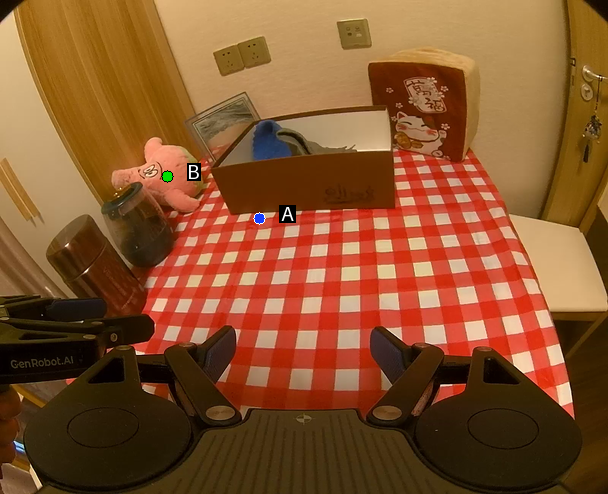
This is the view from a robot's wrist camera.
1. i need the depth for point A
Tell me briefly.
I'd say 22.1 inches.
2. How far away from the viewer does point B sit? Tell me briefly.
That's 22.9 inches.
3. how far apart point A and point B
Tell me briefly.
About 9.9 inches.
